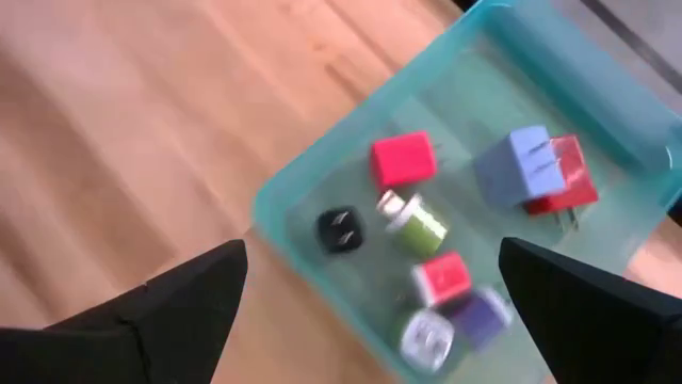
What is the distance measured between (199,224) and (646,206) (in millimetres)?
350

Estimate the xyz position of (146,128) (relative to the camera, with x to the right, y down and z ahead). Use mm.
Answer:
(-154, -48, 261)

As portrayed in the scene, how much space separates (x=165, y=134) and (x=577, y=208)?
1.086 ft

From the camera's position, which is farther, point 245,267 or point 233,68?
point 233,68

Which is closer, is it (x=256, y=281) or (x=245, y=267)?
(x=245, y=267)

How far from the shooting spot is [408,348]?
0.19m

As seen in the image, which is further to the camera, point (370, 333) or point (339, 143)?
point (339, 143)

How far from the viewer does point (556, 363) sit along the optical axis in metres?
0.08

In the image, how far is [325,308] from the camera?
9.64 inches

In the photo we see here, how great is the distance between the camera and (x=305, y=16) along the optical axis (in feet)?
0.97

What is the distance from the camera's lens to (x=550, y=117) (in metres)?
0.29

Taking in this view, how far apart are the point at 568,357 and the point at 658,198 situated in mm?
274

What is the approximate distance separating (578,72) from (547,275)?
0.25 metres

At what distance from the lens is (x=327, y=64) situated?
28.8 cm

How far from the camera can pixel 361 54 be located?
0.29 metres

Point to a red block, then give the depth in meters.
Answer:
(404, 160), 0.235 meters

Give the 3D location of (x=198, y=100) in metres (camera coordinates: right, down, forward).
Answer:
(-0.118, -0.072, 0.270)

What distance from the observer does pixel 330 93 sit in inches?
11.12
